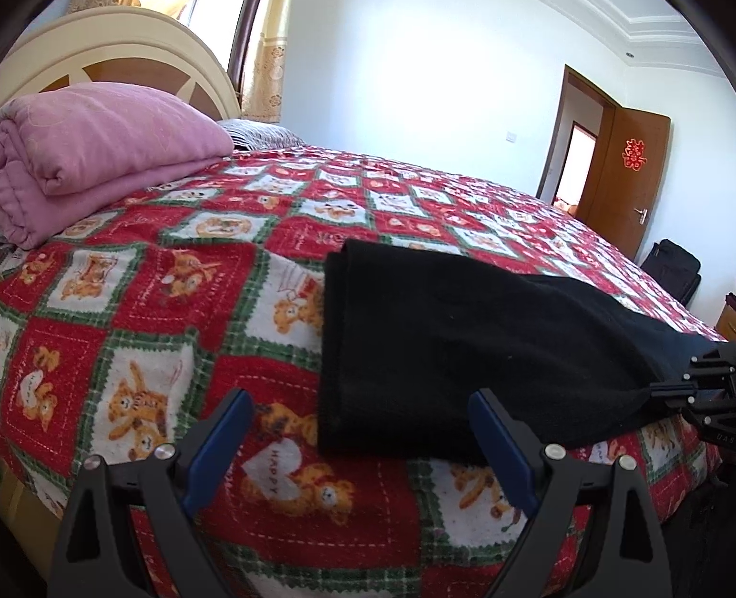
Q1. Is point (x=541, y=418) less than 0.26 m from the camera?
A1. yep

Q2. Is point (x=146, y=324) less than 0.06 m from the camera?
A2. nope

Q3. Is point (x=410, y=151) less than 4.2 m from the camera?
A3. yep

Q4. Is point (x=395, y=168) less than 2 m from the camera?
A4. yep

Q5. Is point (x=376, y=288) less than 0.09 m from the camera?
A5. nope

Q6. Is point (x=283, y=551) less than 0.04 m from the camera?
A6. nope

